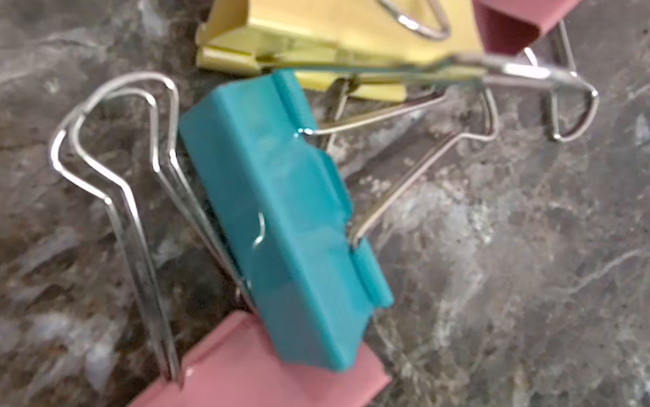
Along the camera's viewing axis, the point at <178, 85> is 98 millimetres out.
The point at <351, 303> has a depth from the camera of 97 millimetres.
The front-to-back separation from the point at <0, 71> back to the point at <542, 131> is 79 millimetres.
The point at <533, 369> is at a depth of 165 millimetres.
The z-distance from the camera to the point at <191, 368> is 97 millimetres.
The depth of the point at <259, 257> is 92 millimetres.
A straight line from the point at <533, 369> to the point at <542, 131> would be 63 millimetres long.
